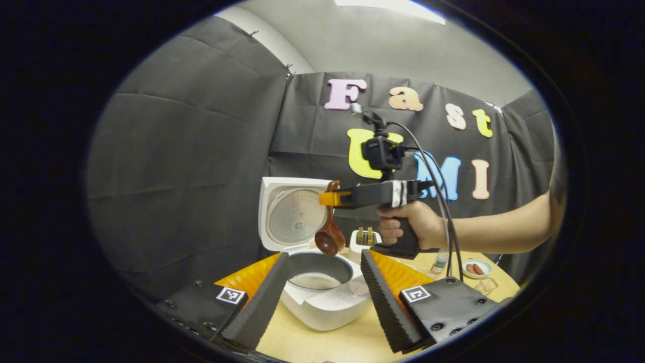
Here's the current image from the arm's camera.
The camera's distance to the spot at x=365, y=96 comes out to 94.9 cm.
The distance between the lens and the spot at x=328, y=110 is 99.5 cm.
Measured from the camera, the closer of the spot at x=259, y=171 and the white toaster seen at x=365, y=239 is the white toaster seen at x=365, y=239.
